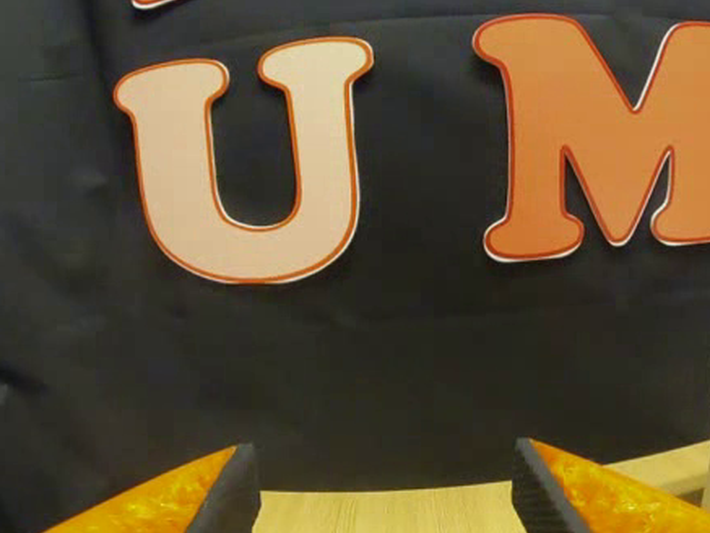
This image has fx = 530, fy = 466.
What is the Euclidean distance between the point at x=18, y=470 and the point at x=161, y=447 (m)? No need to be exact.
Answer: About 0.22 m.
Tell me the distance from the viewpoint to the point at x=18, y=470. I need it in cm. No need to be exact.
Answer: Somewhere near 56 cm.
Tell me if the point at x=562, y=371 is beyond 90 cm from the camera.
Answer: Nope.
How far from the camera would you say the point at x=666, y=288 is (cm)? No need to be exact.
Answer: 60 cm.
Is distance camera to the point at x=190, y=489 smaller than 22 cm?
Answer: Yep.
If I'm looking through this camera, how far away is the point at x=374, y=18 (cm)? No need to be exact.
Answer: Maybe 56 cm.
